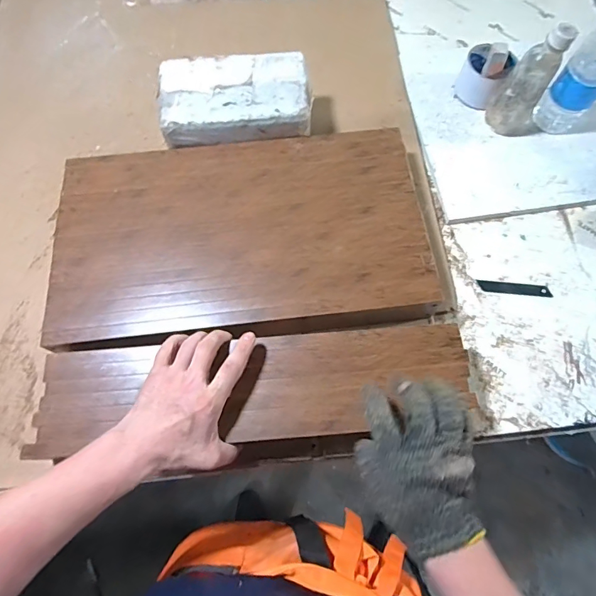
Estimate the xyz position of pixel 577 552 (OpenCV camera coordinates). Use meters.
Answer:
(0.791, 0.718, 1.188)

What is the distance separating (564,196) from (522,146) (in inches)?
4.02

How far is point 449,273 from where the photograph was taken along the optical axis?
22.69 inches

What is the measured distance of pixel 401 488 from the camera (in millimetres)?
366

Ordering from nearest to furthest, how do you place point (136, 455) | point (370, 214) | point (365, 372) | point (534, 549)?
point (136, 455) → point (365, 372) → point (370, 214) → point (534, 549)

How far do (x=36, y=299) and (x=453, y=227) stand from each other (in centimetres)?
58.3

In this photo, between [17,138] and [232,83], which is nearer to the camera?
[232,83]

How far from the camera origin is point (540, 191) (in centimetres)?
61.0

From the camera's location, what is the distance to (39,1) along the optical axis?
769 mm

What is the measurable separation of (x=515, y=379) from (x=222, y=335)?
1.200ft

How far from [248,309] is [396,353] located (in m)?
0.177

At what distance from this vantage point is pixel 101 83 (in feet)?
2.302

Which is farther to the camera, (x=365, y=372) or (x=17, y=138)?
(x=17, y=138)

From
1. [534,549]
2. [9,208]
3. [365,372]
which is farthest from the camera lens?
[534,549]

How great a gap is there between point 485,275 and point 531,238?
9.5 cm

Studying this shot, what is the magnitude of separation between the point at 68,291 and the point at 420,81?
2.033 feet

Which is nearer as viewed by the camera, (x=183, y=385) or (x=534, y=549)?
(x=183, y=385)

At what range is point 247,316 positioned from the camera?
1.624ft

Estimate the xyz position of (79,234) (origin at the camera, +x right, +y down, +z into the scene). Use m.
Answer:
(-0.273, -0.080, 0.533)

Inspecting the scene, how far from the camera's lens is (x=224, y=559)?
20.01 inches

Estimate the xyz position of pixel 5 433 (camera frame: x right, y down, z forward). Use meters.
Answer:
(-0.336, 0.155, 0.497)

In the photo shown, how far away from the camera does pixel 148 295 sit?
0.501 metres

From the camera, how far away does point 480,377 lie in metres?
0.528
